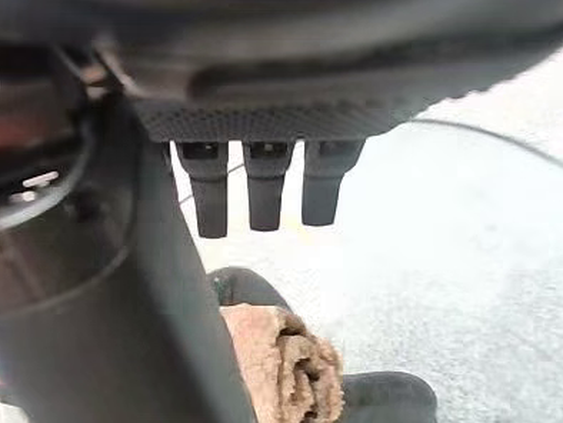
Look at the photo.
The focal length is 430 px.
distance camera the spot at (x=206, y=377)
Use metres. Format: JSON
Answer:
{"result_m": 0.08}
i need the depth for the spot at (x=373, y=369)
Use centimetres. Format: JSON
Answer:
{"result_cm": 57}
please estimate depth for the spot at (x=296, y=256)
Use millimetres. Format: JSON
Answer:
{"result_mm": 763}
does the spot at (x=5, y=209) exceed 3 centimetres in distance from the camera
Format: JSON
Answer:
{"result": true}
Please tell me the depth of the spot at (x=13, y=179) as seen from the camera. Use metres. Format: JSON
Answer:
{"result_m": 0.06}
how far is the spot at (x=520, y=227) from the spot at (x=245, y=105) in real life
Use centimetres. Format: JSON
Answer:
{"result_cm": 61}
